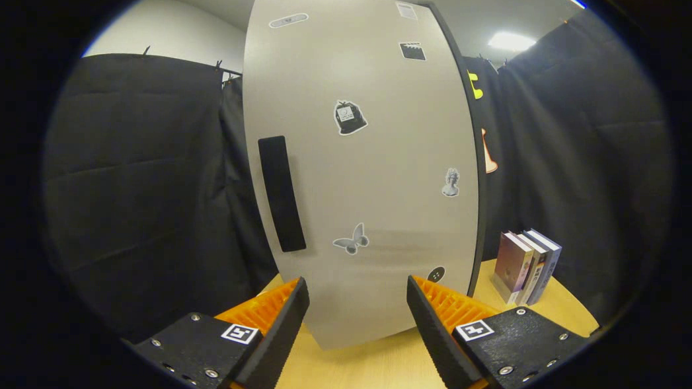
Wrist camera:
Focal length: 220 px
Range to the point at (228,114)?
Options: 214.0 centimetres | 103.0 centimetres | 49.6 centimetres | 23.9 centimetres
103.0 centimetres
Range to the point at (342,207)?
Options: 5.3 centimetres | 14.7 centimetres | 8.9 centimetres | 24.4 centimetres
24.4 centimetres
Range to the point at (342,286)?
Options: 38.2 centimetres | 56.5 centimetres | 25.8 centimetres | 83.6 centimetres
25.8 centimetres
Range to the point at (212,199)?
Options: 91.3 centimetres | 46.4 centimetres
91.3 centimetres
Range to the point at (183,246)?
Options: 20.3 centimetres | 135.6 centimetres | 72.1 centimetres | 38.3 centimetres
72.1 centimetres
